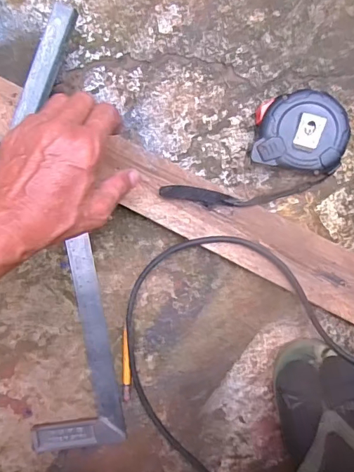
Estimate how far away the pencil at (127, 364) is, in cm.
46.2
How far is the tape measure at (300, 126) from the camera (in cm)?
41.9
